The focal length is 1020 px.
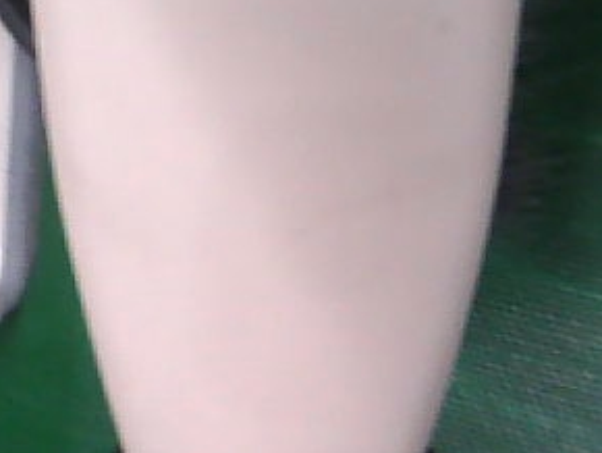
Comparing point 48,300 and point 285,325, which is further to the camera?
point 48,300

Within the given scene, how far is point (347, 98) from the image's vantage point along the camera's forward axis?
0.08 m

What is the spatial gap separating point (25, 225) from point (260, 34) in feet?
0.28

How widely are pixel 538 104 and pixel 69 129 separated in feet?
0.23

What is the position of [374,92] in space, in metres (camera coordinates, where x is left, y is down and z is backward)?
(-0.006, -0.011, -0.082)

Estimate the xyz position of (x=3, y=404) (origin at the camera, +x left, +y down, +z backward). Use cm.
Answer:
(5.0, 3.0, -17.0)

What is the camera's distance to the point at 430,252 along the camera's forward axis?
0.09m

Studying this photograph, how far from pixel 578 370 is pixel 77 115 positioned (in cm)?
8.8

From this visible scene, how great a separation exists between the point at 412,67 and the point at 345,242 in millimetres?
15

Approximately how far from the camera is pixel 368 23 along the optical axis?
0.08 metres

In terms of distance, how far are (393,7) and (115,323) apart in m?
0.04

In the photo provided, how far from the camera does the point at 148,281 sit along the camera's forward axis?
0.09m

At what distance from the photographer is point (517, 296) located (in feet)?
0.47

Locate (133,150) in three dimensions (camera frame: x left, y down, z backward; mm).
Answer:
(14, -6, -85)

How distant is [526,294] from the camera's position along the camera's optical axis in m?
0.14

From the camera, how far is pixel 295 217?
84 mm

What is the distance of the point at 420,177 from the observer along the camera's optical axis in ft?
0.28

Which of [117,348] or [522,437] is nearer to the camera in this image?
[117,348]

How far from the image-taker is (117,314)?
92 millimetres

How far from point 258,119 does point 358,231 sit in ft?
0.04
